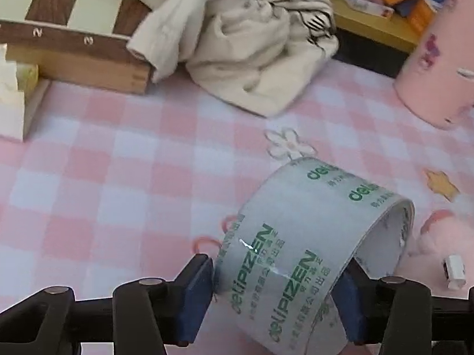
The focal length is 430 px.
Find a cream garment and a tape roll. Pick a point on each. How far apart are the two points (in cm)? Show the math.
Cream garment: at (249, 24), depth ~ 30.9 cm
Tape roll: at (313, 216), depth ~ 13.1 cm
Difference in the image plane ~ 12.1 cm
Depth difference = 30.9 - 13.1 = 17.8 cm
Distance = sqrt(difference in the image plane**2 + depth difference**2) = sqrt(12.1**2 + 17.8**2) = 21.5 cm
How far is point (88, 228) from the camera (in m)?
0.214
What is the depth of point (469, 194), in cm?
36.3
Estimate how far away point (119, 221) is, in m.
0.225
